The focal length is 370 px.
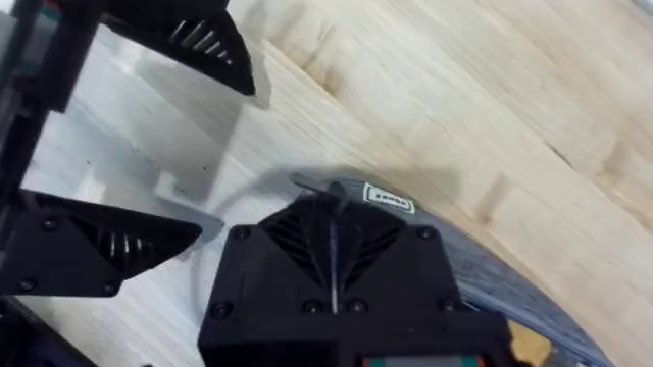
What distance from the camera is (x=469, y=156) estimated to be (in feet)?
1.03

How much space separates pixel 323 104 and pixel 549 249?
0.23 m

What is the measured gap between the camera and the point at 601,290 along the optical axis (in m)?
0.32

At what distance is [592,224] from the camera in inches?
12.46

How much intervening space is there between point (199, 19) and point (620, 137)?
0.34 meters

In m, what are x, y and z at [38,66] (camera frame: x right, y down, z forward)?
(-0.114, -0.044, 0.145)

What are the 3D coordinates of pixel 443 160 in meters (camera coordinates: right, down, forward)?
(0.094, -0.015, 0.312)

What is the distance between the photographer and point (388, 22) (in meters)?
0.31

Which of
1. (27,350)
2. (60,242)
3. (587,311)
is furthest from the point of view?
(587,311)

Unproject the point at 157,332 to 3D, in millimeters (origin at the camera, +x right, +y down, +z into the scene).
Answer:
(-139, 124, 298)

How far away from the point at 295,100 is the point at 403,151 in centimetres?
9.9

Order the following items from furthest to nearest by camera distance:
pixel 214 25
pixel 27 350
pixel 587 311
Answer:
pixel 587 311
pixel 27 350
pixel 214 25

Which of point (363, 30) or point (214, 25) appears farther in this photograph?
point (363, 30)

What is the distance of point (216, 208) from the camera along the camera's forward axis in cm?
30.3

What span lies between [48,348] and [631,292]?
473mm

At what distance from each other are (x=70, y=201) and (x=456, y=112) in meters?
0.28

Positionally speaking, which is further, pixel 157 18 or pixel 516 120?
pixel 516 120

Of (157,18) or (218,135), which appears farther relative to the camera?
(218,135)

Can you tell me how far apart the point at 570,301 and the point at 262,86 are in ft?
1.03

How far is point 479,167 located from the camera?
0.31 meters

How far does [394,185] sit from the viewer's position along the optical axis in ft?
1.02

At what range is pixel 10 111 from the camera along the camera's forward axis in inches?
5.67

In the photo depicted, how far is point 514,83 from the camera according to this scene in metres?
0.32
